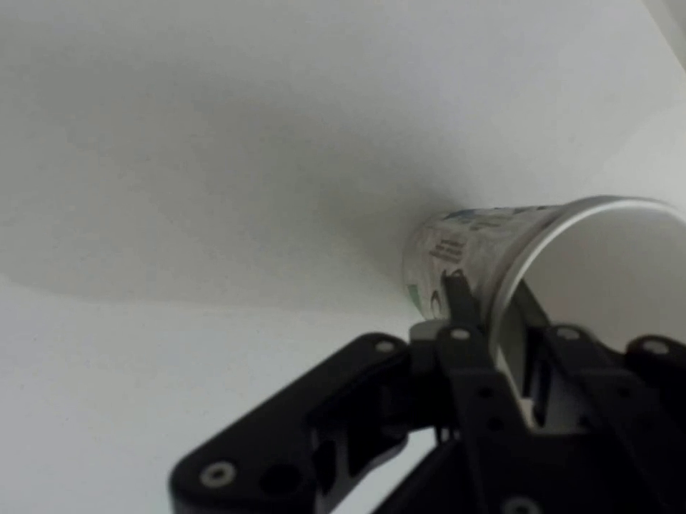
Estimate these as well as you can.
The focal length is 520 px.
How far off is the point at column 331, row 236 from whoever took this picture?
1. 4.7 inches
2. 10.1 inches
2. 10.1 inches
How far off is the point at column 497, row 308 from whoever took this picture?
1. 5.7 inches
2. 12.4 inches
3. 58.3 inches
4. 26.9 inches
1. 5.7 inches
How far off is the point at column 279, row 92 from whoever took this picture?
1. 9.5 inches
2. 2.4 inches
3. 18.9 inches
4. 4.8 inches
1. 9.5 inches
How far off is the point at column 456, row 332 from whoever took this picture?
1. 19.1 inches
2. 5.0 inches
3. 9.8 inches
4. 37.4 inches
2. 5.0 inches
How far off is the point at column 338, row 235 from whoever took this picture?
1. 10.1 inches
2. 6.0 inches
1. 10.1 inches
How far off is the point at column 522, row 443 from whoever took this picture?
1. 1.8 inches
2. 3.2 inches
2. 3.2 inches
